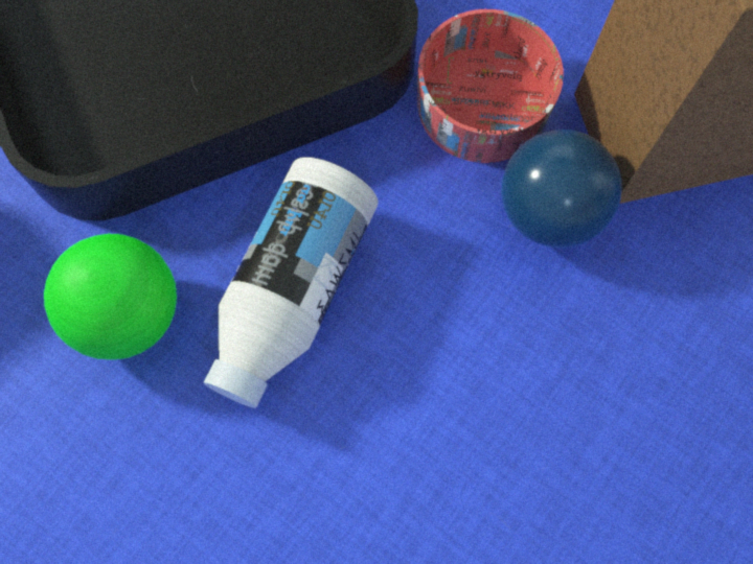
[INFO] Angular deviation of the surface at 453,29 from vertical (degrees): 2
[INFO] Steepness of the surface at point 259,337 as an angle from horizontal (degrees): 31
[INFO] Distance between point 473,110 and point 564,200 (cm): 10.9
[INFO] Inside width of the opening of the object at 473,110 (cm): 7.9
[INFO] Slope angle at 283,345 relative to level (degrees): 55
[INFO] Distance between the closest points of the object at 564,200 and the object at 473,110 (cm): 0.7
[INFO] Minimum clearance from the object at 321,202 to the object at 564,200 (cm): 6.9
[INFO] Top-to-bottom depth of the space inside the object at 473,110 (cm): 3.5
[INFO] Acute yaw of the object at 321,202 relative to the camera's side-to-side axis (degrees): 66
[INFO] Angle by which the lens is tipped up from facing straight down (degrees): 19
